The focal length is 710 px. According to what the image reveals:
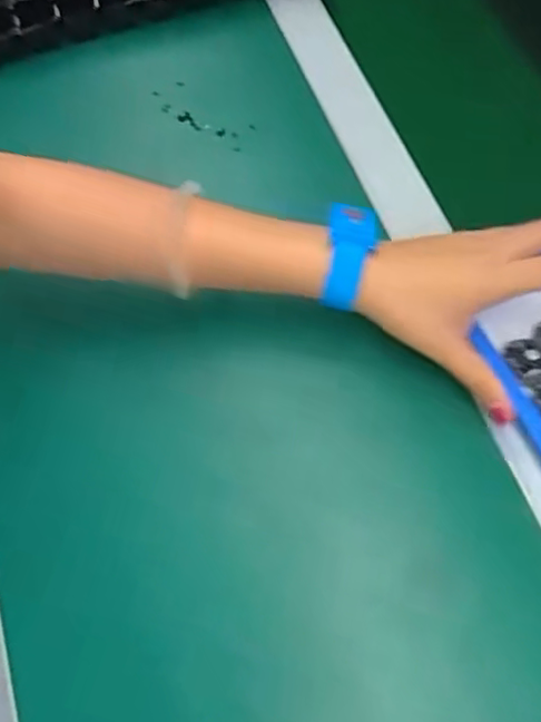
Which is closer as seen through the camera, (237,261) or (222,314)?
(237,261)

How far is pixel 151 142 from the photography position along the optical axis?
534mm

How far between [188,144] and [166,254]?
167mm

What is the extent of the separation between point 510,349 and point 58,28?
426mm

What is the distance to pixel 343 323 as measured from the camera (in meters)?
0.449

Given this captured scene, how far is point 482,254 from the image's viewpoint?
39.7 centimetres

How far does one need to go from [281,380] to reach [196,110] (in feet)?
0.725

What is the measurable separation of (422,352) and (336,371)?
62mm

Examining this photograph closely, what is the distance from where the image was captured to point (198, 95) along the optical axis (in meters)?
0.529

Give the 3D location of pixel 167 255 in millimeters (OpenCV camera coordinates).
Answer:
(-57, -59, 393)

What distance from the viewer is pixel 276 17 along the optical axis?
0.561 metres

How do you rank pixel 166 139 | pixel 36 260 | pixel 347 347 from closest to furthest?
pixel 36 260 → pixel 347 347 → pixel 166 139

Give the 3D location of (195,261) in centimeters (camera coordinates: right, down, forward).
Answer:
(-4.2, -5.7, 39.6)

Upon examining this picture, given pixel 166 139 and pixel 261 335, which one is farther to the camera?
pixel 166 139

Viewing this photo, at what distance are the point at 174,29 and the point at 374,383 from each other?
325 mm

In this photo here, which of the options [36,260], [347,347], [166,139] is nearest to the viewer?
[36,260]

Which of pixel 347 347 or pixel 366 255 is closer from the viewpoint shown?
pixel 366 255

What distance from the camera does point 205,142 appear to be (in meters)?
0.519

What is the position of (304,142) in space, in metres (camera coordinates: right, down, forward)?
(0.025, -0.163, 0.513)

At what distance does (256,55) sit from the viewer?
0.529 metres

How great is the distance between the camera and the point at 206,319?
47.1 cm

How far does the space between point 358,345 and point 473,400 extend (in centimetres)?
7.7

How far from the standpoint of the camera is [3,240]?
0.374 m
